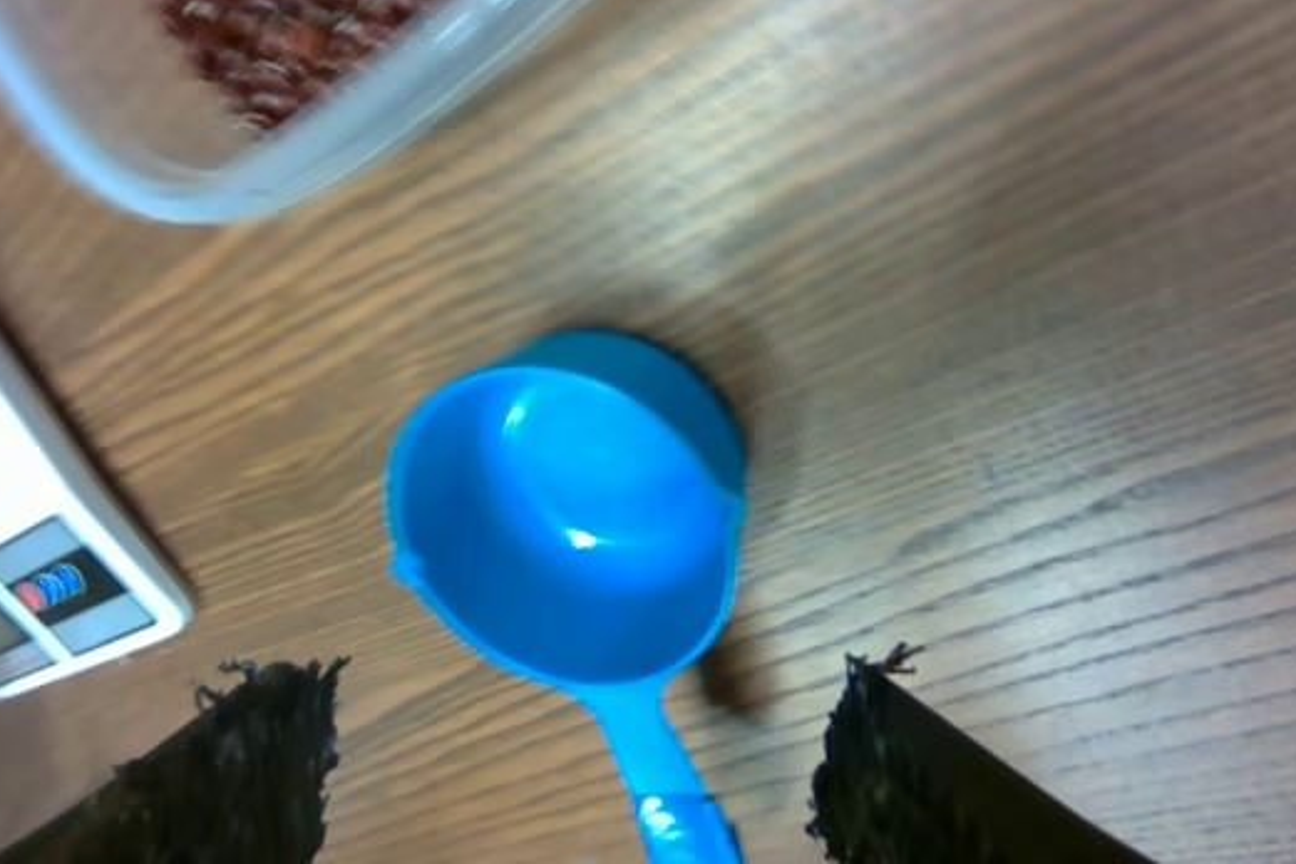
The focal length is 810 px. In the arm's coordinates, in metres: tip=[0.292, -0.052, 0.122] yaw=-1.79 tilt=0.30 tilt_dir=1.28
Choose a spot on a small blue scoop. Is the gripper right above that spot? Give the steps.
Small blue scoop: pixel (564, 482)
Spot straight below the gripper: (740, 356)
Gap right in the image ~ -0.046 m
Gap up in the image ~ -0.040 m
Image right, in the arm's axes = (cos(yaw), sin(yaw)) = (cos(-1.79), sin(-1.79)) = (-0.217, -0.976)
Image up, in the arm's axes = (-sin(yaw), cos(yaw)) = (0.976, -0.217)
Move = gap right * image right + gap up * image up = -0.046 * (-0.217, -0.976) + (-0.040) * (0.976, -0.217) = (-0.029, 0.054) m
New position = tip + move = (0.292, -0.052) + (-0.029, 0.054) = (0.263, 0.002) m
Length of the move = sqrt((-0.029)**2 + 0.054**2) = 0.061 m
Lined up (within 0.02 m)? 0.061 >= 0.02, so no
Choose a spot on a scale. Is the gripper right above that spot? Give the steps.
Scale: pixel (13, 569)
Spot straight below the gripper: (740, 356)
Gap right in the image ~ -0.271 m
Gap up in the image ~ -0.111 m
Image right, in the arm's axes = (cos(yaw), sin(yaw)) = (cos(-1.79), sin(-1.79)) = (-0.217, -0.976)
Image up, in the arm's axes = (-sin(yaw), cos(yaw)) = (0.976, -0.217)
Move = gap right * image right + gap up * image up = -0.271 * (-0.217, -0.976) + (-0.111) * (0.976, -0.217) = (-0.050, 0.289) m
New position = tip + move = (0.292, -0.052) + (-0.050, 0.289) = (0.242, 0.237) m
Length of the move = sqrt((-0.050)**2 + 0.289**2) = 0.293 m
Lined up (within 0.02 m)? 0.293 >= 0.02, so no
